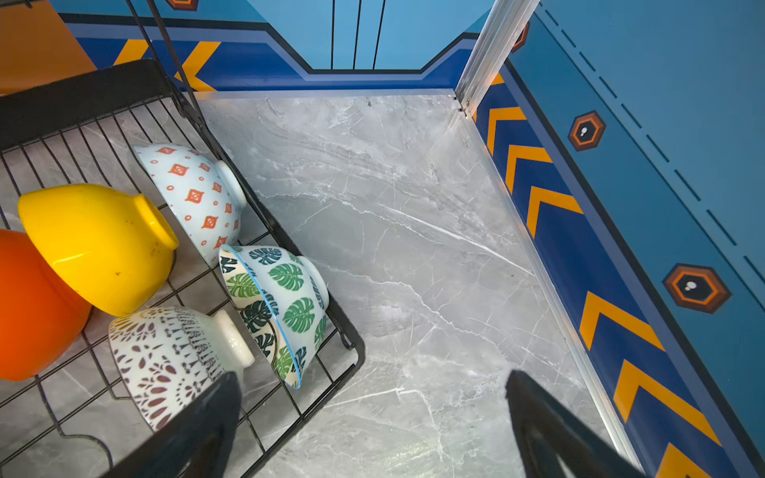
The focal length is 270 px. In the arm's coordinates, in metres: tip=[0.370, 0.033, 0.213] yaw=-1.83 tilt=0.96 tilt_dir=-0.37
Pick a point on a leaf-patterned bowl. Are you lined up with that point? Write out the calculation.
Leaf-patterned bowl: at (275, 283)
Spot straight below the gripper: (345, 385)
Offset right in the image ≈ -0.059 m
Offset up in the image ≈ 0.058 m
Image right, in the arm's axes = (cos(yaw), sin(yaw)) = (cos(-1.83), sin(-1.83)) = (-0.256, -0.967)
Image up, in the arm's axes = (-sin(yaw), cos(yaw)) = (0.967, -0.256)
Move = offset right · image right + offset up · image up = -0.059 · (-0.256, -0.967) + 0.058 · (0.967, -0.256) = (0.071, 0.042) m
New position = tip + move = (0.370, 0.033) + (0.071, 0.042) = (0.441, 0.075) m
Distance to move = √(0.071² + 0.042²) = 0.082 m
Lined up (within 0.02 m)? 0.082 ≥ 0.02, so no
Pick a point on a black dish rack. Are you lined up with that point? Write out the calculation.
Black dish rack: at (73, 113)
Spot straight below the gripper: (345, 385)
Offset right in the image ≈ -0.330 m
Offset up in the image ≈ 0.253 m
Image right, in the arm's axes = (cos(yaw), sin(yaw)) = (cos(-1.83), sin(-1.83)) = (-0.256, -0.967)
Image up, in the arm's axes = (-sin(yaw), cos(yaw)) = (0.967, -0.256)
Move = offset right · image right + offset up · image up = -0.330 · (-0.256, -0.967) + 0.253 · (0.967, -0.256) = (0.329, 0.254) m
New position = tip + move = (0.370, 0.033) + (0.329, 0.254) = (0.699, 0.287) m
Distance to move = √(0.329² + 0.254²) = 0.416 m
Lined up (within 0.02 m)? 0.416 ≥ 0.02, so no
